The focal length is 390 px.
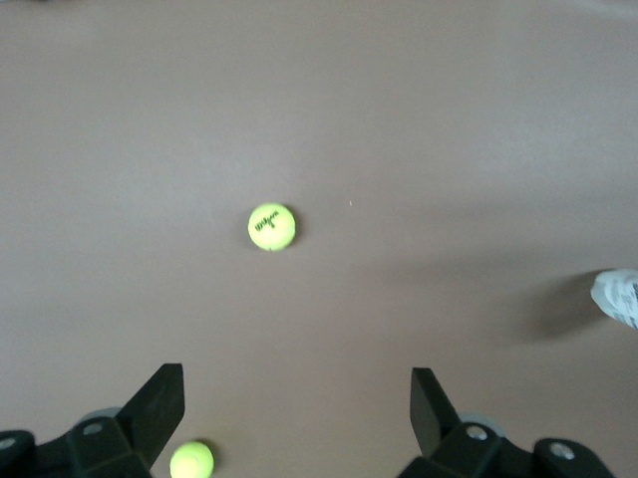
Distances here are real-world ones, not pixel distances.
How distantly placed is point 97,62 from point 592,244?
812 mm

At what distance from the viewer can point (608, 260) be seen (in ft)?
1.941

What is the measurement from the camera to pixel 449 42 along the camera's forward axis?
0.560 metres

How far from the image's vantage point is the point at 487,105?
569 millimetres

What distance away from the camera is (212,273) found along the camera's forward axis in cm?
62.1

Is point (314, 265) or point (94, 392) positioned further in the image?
point (94, 392)

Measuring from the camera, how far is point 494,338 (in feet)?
2.012

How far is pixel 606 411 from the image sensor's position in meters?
0.619

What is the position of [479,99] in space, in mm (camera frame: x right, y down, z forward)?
(234, -214, 568)

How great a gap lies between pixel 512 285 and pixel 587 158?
0.717ft

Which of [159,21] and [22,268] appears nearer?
[159,21]

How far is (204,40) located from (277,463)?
2.283 ft

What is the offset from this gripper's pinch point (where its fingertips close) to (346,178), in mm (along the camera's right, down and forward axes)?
(47, -161, 428)

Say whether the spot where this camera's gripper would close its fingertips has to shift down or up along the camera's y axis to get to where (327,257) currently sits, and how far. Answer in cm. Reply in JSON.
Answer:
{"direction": "up", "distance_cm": 4.0}

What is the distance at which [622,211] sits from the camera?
58.2 centimetres

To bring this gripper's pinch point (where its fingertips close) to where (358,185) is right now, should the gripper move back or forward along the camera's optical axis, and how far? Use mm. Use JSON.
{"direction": "forward", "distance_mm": 429}

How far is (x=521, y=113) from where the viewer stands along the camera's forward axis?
1.865 feet

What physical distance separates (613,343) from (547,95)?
1.314 ft

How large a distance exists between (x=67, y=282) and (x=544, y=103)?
0.801m

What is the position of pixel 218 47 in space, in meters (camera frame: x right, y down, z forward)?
(-0.155, -0.294, 0.576)

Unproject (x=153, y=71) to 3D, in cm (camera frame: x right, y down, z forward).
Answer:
(-25.8, -26.3, 58.6)

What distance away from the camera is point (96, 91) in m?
0.593

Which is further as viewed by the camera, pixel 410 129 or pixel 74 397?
pixel 74 397

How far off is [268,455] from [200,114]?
0.574 metres

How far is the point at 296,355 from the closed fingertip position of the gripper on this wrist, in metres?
0.484
